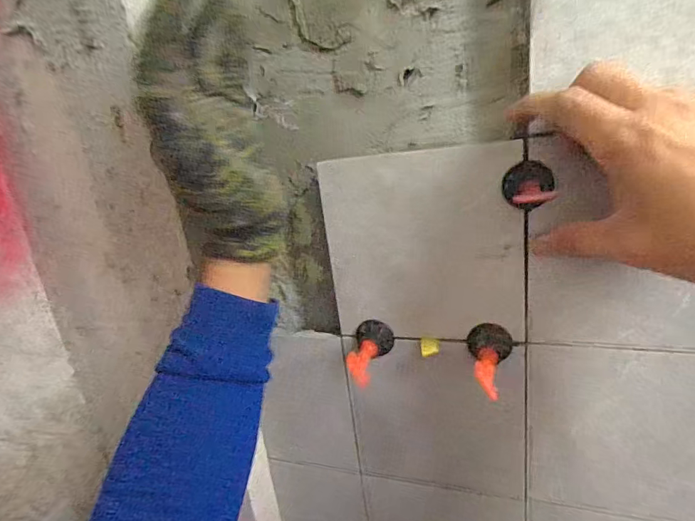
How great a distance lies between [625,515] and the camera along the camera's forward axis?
0.336m

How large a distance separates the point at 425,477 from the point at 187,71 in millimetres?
382

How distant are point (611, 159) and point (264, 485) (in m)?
0.438

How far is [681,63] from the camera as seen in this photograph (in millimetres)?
233

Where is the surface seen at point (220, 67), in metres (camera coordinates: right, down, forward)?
(-0.089, -0.136, 0.301)

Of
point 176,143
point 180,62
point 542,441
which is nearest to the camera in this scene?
point 176,143

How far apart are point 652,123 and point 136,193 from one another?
0.341m

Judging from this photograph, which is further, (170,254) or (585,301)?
(170,254)

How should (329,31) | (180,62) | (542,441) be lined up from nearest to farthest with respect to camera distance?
(180,62) < (329,31) < (542,441)

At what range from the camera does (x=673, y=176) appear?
7.42 inches

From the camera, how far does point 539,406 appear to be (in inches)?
12.96

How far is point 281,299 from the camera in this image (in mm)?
405

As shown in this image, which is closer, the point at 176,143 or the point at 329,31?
the point at 176,143

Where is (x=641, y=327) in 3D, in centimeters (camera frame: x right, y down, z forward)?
(20.1, 4.6, 28.5)

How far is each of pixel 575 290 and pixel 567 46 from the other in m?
0.158

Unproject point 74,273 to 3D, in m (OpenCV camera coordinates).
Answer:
(-0.254, 0.013, 0.403)

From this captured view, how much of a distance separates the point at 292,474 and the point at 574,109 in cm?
42.6

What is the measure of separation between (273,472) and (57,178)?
349mm

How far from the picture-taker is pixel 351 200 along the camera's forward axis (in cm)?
32.7

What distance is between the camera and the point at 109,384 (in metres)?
0.455

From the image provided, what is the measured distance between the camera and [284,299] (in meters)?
0.407

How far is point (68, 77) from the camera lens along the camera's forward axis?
32.5cm
